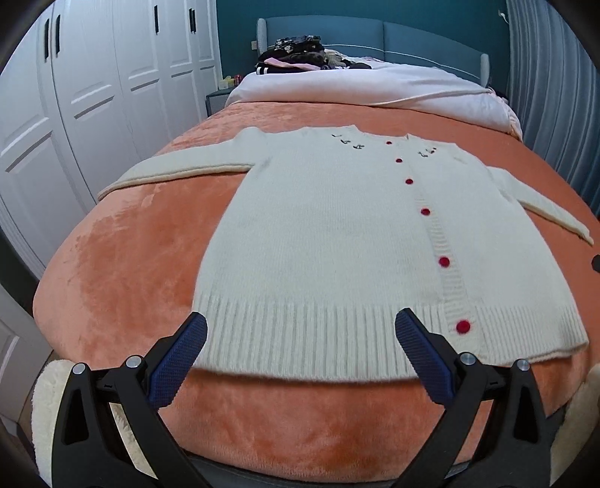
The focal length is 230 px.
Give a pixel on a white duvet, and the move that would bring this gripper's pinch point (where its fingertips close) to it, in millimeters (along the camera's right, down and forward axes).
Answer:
(367, 86), offset (288, -708, 648)

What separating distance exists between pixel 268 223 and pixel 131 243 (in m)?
0.193

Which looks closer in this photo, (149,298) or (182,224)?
(149,298)

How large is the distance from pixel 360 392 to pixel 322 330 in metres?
0.058

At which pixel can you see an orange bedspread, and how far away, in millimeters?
(123, 263), 228 millimeters

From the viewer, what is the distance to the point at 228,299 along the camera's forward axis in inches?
7.23

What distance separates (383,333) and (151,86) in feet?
5.165

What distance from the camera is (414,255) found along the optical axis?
216 millimetres

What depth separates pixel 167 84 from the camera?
3.416ft

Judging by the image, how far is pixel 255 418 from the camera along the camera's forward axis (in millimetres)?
130

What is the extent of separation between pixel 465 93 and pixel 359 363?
4.796 feet

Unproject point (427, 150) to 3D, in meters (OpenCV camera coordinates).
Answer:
(0.294, -0.218, 0.438)

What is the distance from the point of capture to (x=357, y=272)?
0.206 meters

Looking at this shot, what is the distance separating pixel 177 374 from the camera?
0.245ft

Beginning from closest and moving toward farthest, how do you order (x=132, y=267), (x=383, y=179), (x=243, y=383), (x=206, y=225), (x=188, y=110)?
(x=243, y=383), (x=132, y=267), (x=206, y=225), (x=383, y=179), (x=188, y=110)

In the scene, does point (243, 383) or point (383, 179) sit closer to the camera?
point (243, 383)

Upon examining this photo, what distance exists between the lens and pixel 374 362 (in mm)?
147

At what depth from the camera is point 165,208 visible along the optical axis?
1.007ft

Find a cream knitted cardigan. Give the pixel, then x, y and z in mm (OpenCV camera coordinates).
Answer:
(329, 240), at (31, -5, 237)

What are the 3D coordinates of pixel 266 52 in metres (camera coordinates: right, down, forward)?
(-0.191, -1.123, 0.988)
